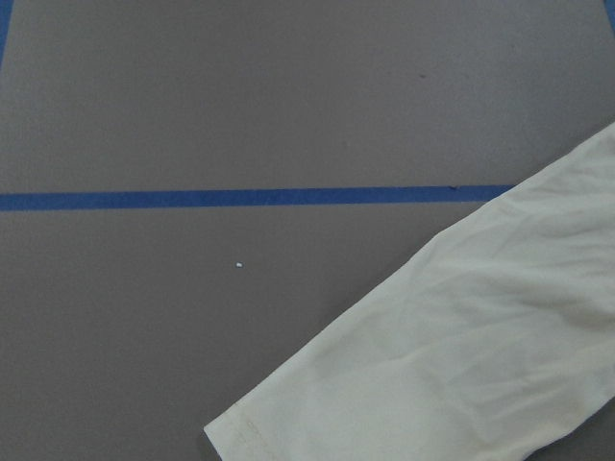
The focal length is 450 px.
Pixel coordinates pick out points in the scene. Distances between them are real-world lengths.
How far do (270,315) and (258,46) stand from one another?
16.8cm

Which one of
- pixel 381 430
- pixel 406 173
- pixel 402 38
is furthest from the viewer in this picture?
pixel 402 38

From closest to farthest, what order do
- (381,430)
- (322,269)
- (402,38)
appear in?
(381,430) < (322,269) < (402,38)

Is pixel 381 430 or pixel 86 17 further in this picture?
pixel 86 17

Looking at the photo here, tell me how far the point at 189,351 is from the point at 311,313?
6.4 cm

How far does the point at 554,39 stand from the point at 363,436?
27.9 centimetres

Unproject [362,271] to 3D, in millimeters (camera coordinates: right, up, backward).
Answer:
(29, -21, -240)

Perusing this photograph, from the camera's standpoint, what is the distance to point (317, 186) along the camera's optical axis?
0.832 ft

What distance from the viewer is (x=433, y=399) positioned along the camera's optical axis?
0.723 ft

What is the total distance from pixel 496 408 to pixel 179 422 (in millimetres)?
155

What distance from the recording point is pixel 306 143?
26.2 cm

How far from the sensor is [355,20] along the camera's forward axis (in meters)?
0.292

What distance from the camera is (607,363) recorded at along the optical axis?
0.231m

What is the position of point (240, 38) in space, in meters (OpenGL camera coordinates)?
(-0.042, 0.122, -0.282)

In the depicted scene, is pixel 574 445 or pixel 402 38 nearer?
pixel 574 445

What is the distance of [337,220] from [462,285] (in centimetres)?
7.5

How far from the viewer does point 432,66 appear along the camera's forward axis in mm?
284

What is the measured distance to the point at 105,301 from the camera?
0.227 m

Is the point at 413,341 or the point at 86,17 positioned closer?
the point at 413,341

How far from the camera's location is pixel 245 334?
0.226 meters

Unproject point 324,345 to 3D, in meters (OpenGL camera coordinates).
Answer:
(0.008, -0.056, -0.225)

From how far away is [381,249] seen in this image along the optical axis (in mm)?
245

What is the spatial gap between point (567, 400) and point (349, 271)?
12.7 centimetres
